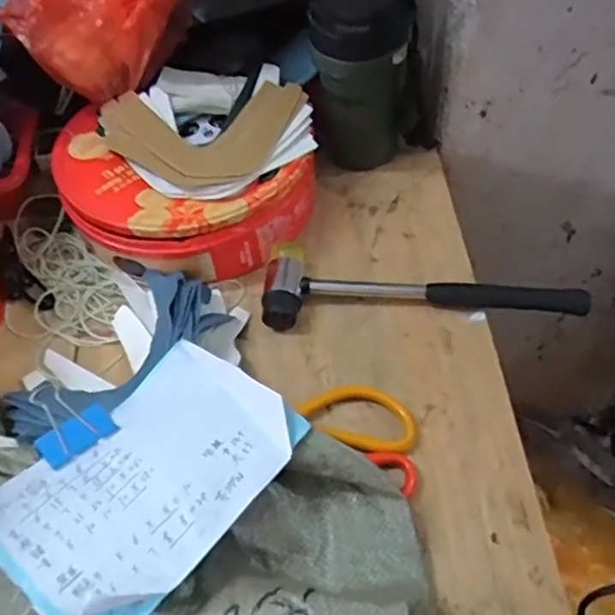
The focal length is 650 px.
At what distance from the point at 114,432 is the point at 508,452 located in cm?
29.1

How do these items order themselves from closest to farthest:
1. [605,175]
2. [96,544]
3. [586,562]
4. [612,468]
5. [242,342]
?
[96,544] < [242,342] < [605,175] < [586,562] < [612,468]

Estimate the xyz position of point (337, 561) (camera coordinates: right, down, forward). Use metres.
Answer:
(0.020, 0.170, 0.435)

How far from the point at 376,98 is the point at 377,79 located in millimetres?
25

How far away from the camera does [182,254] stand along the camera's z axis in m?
0.57

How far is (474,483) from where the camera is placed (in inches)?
18.68

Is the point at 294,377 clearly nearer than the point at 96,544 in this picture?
No

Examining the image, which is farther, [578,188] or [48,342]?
[578,188]

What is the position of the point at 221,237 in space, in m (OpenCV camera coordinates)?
(-0.076, -0.061, 0.569)

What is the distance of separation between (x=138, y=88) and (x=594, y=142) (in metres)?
0.47

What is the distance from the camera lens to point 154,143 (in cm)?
59.4

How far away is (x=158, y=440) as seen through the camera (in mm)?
453

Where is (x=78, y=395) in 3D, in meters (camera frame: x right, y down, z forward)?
(-0.189, 0.072, 0.534)

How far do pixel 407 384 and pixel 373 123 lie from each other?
0.863 ft

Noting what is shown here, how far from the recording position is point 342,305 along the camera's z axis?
1.881 feet

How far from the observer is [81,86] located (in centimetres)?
62.5

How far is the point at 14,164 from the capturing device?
0.62 m

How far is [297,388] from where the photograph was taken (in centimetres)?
53.7

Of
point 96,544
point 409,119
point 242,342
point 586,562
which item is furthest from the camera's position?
point 586,562

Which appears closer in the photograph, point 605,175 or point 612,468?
point 605,175

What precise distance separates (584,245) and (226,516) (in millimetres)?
623

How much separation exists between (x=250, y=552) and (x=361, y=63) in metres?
0.41

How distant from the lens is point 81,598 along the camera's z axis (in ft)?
1.23
